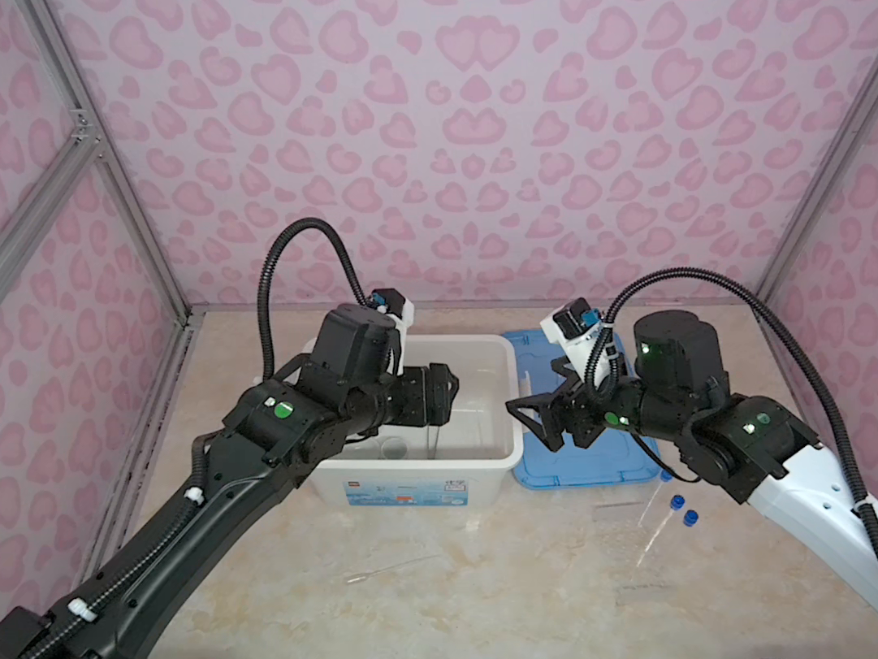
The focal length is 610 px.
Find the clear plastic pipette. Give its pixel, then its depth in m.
(355, 578), 0.880 m
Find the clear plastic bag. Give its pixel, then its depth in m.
(632, 587), 0.843 m
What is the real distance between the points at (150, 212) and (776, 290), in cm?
120.3
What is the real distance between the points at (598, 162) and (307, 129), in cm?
48.7
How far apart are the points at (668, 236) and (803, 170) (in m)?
0.239
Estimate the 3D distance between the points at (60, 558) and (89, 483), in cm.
12.4
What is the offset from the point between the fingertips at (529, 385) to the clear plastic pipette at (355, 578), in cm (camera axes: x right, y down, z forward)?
-22.9, 28.7, 15.8
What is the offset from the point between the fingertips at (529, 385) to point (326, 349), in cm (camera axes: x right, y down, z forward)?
-20.8, -4.1, -18.4
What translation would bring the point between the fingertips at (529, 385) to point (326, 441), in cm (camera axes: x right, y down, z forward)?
-20.3, 3.7, -21.1
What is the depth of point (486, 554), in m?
0.906
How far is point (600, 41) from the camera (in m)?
0.886
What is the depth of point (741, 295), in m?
0.558
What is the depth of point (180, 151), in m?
1.000
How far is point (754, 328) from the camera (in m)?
1.212
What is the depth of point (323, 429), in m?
0.502
